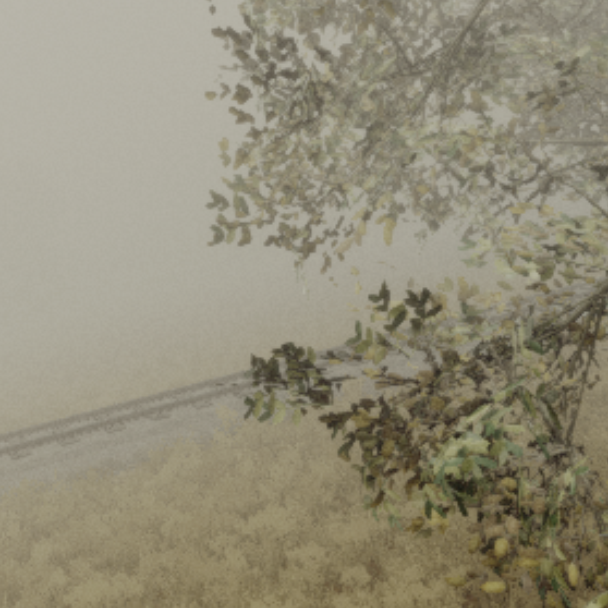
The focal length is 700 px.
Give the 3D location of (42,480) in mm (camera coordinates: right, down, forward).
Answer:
(-5379, 3487, 14411)

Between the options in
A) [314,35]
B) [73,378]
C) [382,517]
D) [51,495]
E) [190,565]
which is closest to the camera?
[190,565]

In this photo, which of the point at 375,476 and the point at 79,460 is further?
the point at 79,460

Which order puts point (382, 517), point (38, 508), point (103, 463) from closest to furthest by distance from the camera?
point (382, 517)
point (38, 508)
point (103, 463)

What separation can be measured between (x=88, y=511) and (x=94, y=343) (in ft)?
90.9

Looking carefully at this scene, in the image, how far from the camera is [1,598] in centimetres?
1018

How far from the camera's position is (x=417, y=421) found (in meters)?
6.57

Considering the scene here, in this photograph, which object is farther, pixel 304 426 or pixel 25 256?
pixel 25 256

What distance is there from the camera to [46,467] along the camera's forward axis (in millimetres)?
14945

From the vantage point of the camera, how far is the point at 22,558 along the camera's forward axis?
11.5 metres

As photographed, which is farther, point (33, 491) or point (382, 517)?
point (33, 491)

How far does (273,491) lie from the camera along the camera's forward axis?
485 inches

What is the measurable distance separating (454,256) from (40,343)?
3028 centimetres

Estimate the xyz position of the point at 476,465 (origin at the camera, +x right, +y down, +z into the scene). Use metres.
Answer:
(1.06, 0.99, 5.22)

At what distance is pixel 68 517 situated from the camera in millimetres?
12657

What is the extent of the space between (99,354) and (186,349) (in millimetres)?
6689
